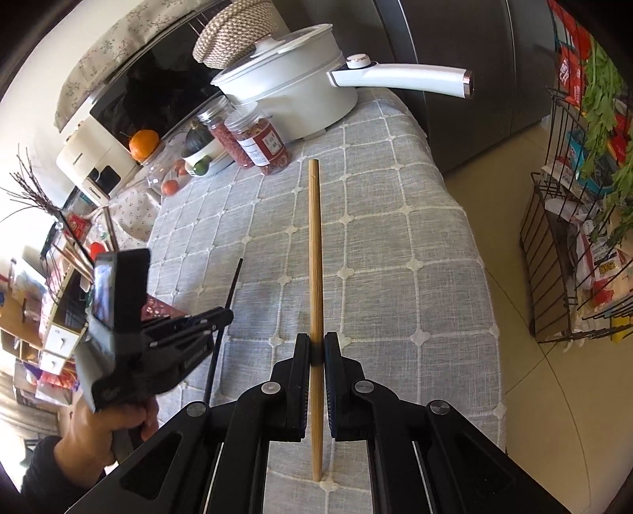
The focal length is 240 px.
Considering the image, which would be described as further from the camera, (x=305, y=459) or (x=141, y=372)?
(x=305, y=459)

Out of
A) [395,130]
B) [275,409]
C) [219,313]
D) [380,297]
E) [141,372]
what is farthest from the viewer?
[395,130]

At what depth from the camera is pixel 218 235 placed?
1.184 feet

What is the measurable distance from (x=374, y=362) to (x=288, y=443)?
0.114 meters

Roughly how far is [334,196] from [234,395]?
0.268 m

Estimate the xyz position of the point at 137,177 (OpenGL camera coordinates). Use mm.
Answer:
(-538, 301, -533)

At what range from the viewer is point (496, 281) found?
17.41 inches

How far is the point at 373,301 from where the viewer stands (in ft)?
0.733

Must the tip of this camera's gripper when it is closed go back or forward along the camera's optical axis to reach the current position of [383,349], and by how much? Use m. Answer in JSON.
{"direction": "forward", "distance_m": 0.071}

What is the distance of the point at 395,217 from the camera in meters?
0.250

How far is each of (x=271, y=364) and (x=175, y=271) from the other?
10.44 inches

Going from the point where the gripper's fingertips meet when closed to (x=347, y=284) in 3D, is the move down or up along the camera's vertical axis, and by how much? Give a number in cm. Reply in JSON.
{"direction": "up", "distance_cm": 3.1}

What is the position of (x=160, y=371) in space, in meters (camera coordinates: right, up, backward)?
(-0.107, -0.064, -0.132)

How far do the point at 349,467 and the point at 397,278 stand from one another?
179 millimetres

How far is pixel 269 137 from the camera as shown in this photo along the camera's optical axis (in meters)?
0.316

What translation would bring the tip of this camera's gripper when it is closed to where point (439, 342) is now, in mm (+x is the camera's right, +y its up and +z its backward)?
(101, -18, -52)

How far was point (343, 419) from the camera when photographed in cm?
6.5

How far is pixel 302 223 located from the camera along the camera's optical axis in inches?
11.83

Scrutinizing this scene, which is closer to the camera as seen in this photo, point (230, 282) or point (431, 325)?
point (431, 325)

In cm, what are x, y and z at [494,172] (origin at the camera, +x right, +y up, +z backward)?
(52.3, 31.4, -53.4)

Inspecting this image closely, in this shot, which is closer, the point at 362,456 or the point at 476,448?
the point at 476,448

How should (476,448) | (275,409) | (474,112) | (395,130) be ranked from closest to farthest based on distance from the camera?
(476,448) → (275,409) → (395,130) → (474,112)

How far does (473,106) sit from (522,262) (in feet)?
1.317

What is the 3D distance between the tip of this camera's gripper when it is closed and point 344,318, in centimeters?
10.2

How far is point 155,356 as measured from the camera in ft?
0.448

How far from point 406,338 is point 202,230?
14.31 inches

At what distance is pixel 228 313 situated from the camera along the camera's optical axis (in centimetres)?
25.7
